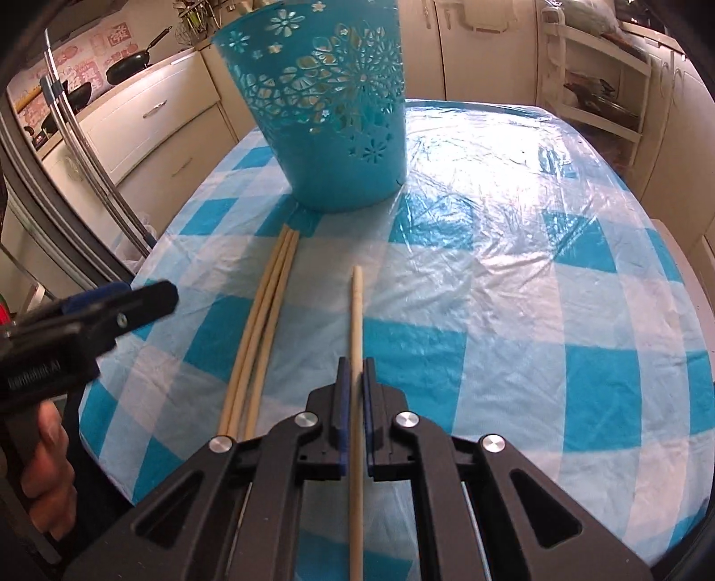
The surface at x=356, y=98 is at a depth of 12.8 centimeters.
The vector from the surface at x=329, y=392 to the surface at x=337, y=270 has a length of 9.0 centimeters.
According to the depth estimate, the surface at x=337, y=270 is 17.0 centimeters from the camera.
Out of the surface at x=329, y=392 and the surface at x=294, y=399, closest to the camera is the surface at x=329, y=392.
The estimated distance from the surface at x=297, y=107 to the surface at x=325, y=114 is 1.7 centimeters.
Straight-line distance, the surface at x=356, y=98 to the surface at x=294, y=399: 16.8 centimeters.
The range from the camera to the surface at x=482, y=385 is 11.3 centimeters.
